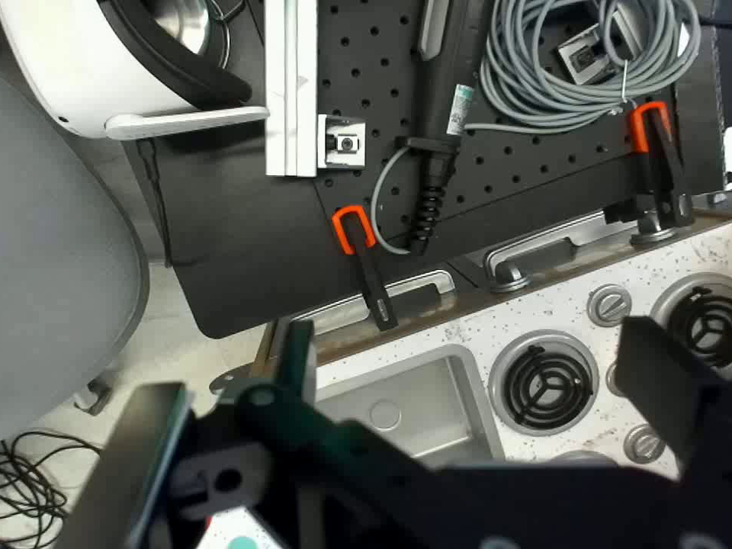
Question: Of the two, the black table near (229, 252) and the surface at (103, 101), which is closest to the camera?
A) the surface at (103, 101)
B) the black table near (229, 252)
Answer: A

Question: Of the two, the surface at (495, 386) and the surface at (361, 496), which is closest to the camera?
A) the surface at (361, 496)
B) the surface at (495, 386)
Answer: A

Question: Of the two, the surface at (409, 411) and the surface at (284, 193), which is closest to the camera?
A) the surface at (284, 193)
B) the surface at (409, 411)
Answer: A

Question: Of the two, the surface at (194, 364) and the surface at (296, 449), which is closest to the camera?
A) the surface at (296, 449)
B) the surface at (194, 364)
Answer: A

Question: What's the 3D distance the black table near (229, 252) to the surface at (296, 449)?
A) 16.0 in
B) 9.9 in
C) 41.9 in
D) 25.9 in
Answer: A

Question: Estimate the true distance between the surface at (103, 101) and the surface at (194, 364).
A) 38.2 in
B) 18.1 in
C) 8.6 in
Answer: A

